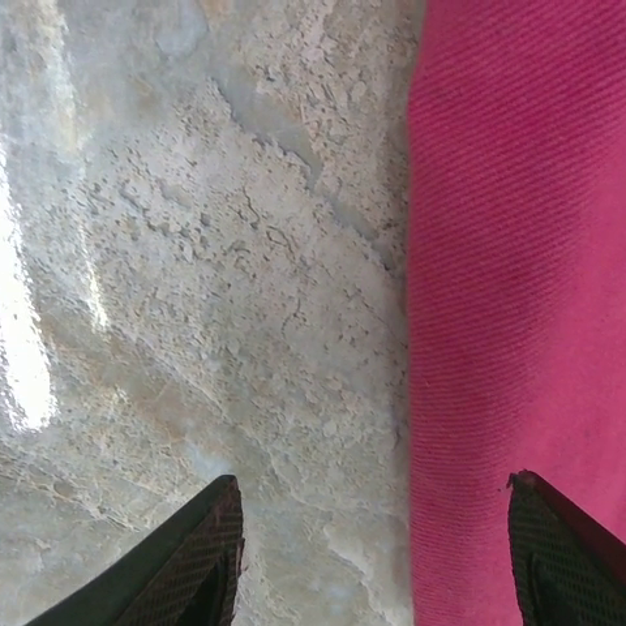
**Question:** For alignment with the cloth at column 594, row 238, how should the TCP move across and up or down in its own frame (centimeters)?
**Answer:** 4.3 centimeters to the right / 4.2 centimeters up

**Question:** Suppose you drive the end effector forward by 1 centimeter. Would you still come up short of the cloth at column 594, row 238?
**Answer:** yes

